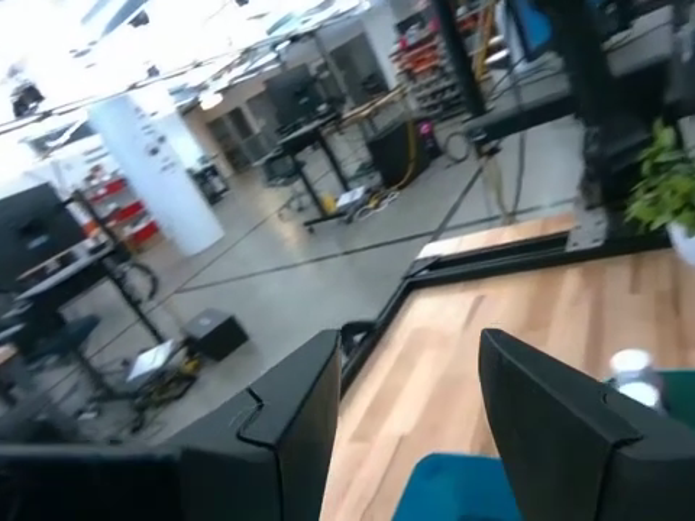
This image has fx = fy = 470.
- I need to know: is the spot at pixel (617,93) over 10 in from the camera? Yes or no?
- yes
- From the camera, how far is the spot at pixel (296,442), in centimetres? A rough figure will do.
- roughly 7 cm
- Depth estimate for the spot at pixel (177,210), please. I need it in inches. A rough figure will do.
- roughly 206 in
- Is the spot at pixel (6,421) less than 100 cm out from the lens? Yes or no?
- no
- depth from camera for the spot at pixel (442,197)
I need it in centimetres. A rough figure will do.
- roughly 420 cm
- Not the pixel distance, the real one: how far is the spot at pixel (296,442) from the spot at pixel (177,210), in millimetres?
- roughly 5513 mm
